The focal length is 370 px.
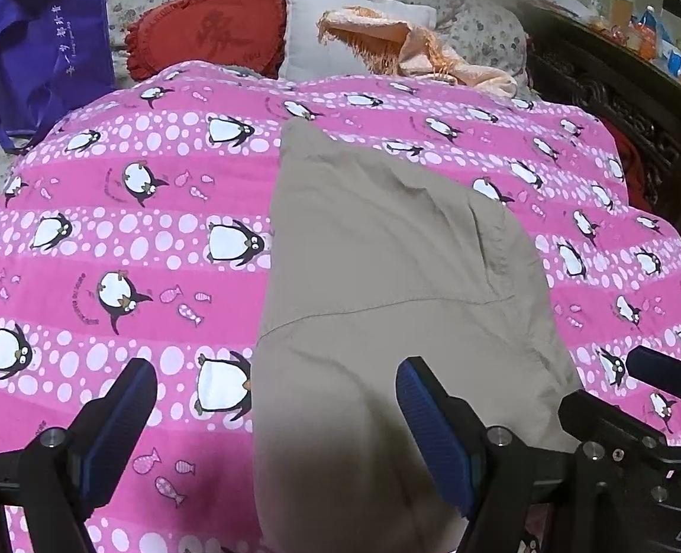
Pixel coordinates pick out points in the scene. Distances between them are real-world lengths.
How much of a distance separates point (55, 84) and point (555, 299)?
0.791 metres

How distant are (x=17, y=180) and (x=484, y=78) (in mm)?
891

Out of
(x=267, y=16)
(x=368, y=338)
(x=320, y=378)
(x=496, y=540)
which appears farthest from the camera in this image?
(x=267, y=16)

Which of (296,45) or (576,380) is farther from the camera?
(296,45)

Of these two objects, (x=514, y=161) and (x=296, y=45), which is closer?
(x=514, y=161)

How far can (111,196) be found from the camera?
1.029ft

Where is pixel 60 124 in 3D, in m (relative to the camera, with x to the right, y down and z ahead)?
(-0.423, -0.239, 0.406)

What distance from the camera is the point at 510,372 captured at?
0.194 m

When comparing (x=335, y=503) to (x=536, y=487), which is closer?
(x=536, y=487)

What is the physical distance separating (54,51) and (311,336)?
644 mm

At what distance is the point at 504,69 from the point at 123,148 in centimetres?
109.0

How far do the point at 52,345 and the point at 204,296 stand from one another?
134 millimetres

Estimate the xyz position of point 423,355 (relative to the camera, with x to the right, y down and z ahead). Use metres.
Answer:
(0.046, 0.042, 0.193)

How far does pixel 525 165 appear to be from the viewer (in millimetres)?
441

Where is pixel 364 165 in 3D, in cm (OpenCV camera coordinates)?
(2.0, -8.7, 28.0)

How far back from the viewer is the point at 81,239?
27.5 centimetres

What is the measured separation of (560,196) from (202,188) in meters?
0.453

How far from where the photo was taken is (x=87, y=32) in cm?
42.8

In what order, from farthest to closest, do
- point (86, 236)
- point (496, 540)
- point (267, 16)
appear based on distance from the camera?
point (267, 16) → point (86, 236) → point (496, 540)

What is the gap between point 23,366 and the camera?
7.69 inches

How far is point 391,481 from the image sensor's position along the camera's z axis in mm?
136

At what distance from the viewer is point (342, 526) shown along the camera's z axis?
124 millimetres

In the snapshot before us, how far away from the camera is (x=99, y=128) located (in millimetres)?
346
